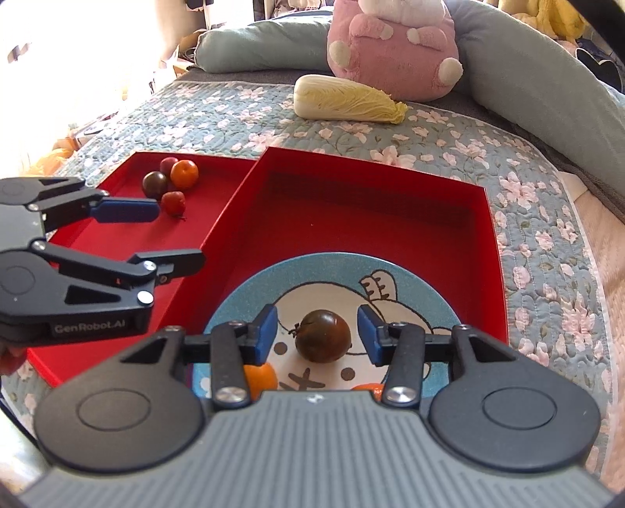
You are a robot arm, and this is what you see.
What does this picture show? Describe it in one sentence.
Black gripper jaws reach towards a dark round fruit on a blue plate with a cartoon face, with red trays, a pale leafy vegetable and a pink plush toy on a flowered quilt.
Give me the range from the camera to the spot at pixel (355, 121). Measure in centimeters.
47.5
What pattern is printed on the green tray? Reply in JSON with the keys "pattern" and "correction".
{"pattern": null, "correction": "The tray is red, not green, and it is plain."}
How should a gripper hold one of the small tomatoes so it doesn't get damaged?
Gently, with a light squeeze
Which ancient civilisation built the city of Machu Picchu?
The Inca civilisation built Machu Picchu.
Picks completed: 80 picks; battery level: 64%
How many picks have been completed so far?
80 picks have been completed.
